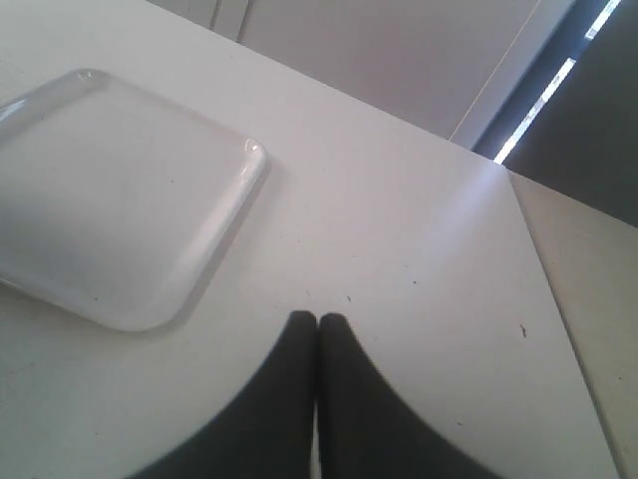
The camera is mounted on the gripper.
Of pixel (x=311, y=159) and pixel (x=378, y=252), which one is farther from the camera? pixel (x=311, y=159)
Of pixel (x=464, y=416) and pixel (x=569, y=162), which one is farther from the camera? pixel (x=569, y=162)
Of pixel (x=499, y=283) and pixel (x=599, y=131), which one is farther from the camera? pixel (x=599, y=131)
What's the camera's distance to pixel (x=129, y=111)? 46.2 centimetres
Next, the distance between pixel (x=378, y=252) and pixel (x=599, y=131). 46.6 centimetres
